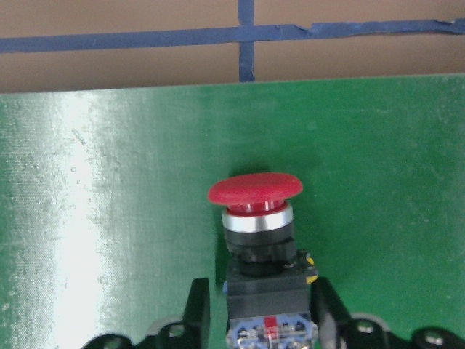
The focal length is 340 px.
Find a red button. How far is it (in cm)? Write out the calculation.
Pixel: (255, 191)
Edge pixels: (208, 197), (302, 190)
Span in pixels = √((302 - 208)² + (197 - 190)²) = 94 px
Actual span ≈ 4.1 cm
Distance from the camera = focal length · actual span / span in pixels = 340 · 4.1 / 94 = 14.8 cm
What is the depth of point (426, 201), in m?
0.159
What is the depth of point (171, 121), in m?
0.158
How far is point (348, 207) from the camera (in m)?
0.160
